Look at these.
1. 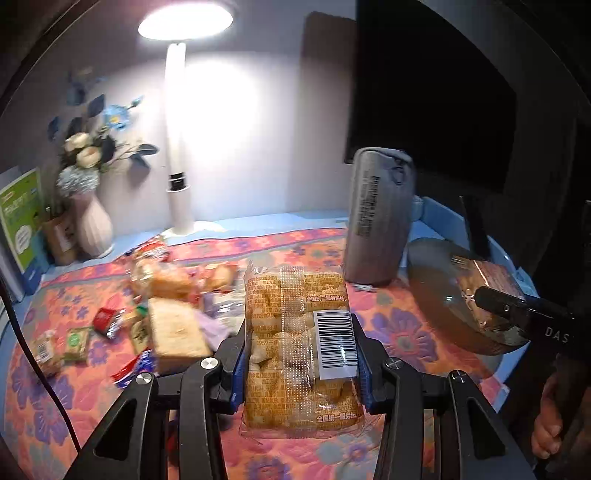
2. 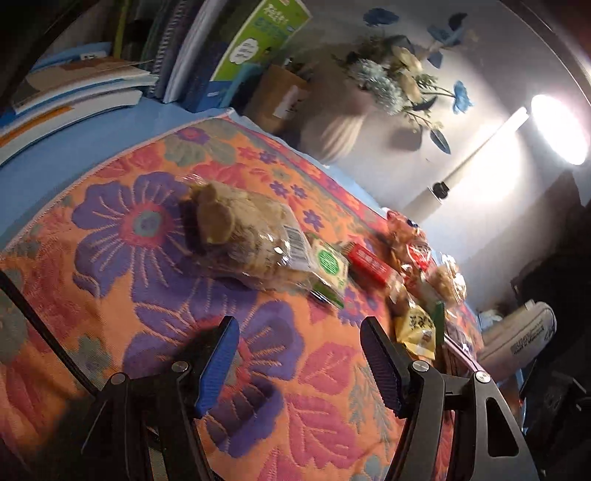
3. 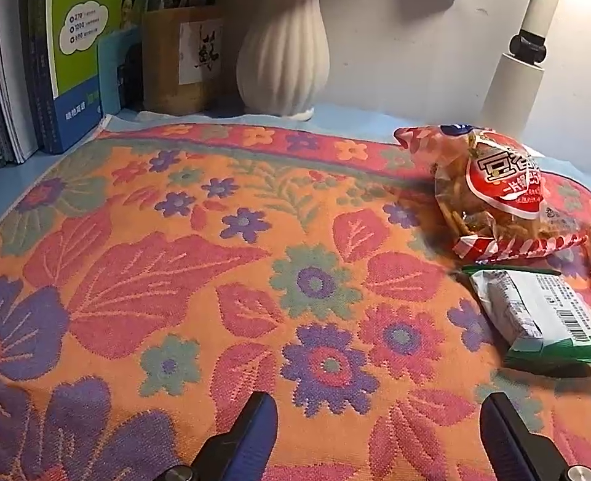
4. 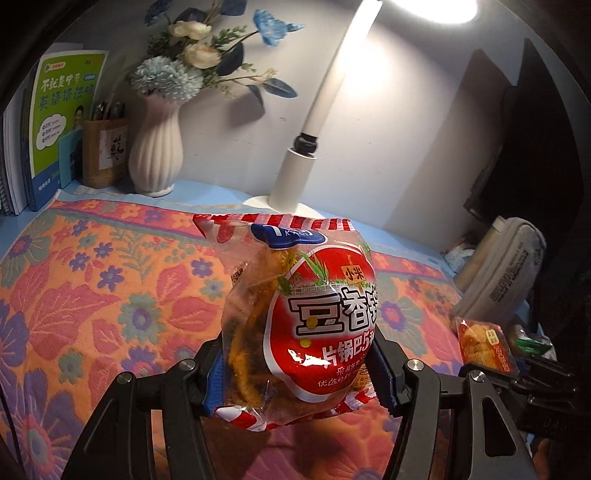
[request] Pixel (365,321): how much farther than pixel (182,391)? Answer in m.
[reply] roughly 0.026 meters
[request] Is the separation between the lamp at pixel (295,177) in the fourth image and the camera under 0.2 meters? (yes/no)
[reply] no
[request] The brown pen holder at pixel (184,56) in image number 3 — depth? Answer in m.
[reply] roughly 0.359 meters
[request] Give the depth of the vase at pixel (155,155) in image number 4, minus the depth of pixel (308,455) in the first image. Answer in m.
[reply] 0.102 meters
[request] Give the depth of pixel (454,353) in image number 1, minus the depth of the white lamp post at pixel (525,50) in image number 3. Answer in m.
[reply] -0.037 meters
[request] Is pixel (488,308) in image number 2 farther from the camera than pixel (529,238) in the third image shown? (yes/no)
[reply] yes
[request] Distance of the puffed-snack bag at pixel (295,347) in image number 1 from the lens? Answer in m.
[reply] roughly 0.089 meters
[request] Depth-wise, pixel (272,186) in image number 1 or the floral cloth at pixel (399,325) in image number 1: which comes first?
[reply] the floral cloth at pixel (399,325) in image number 1
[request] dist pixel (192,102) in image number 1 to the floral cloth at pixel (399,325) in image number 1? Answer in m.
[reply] roughly 0.563 meters
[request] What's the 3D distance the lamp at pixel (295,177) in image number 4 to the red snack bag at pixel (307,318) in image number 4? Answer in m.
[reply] roughly 0.286 meters
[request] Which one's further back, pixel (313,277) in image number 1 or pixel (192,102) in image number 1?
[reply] pixel (192,102) in image number 1
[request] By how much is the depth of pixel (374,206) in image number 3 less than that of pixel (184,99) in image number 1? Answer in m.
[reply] 0.098 meters
